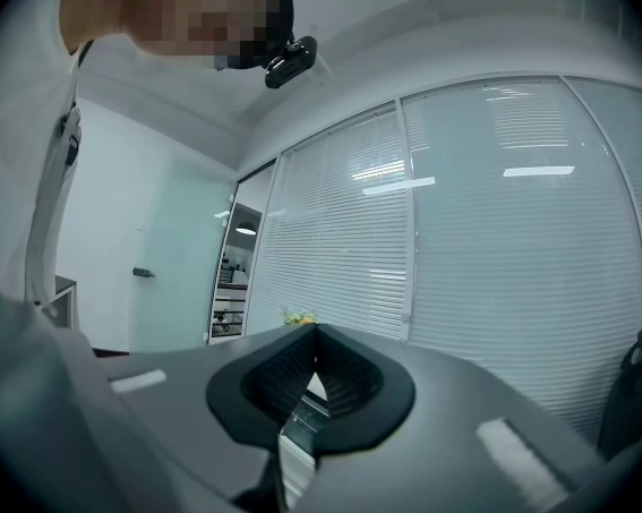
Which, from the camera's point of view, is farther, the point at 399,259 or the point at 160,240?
the point at 160,240

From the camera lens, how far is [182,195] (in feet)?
4.917

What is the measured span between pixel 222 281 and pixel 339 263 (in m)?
2.208

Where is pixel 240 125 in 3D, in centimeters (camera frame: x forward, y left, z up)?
(192.5, 116.7, 189.2)

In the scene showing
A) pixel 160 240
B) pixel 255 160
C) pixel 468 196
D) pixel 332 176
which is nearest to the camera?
pixel 468 196

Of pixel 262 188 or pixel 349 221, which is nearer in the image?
pixel 349 221

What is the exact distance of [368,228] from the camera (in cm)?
78.3

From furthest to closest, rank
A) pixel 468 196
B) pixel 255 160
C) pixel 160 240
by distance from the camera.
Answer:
pixel 255 160 > pixel 160 240 > pixel 468 196

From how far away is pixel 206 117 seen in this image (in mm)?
1559

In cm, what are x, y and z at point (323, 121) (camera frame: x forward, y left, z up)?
(111.9, -2.4, 106.1)

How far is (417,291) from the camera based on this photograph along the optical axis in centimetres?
60.3

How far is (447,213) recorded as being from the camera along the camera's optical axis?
0.567 m

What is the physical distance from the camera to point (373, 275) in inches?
28.81

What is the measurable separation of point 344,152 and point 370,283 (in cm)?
80.9

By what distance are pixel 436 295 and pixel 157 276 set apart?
2.255m

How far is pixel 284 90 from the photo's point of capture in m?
1.567

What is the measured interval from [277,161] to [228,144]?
3.833 ft

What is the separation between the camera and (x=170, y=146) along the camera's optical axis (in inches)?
51.28

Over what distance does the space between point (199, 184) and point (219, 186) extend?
9.33 inches

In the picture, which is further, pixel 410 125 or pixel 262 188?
pixel 262 188

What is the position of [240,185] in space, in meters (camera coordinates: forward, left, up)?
(1.952, 1.034, 0.906)

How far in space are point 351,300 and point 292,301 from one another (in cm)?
37.9

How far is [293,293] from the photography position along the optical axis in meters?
0.996
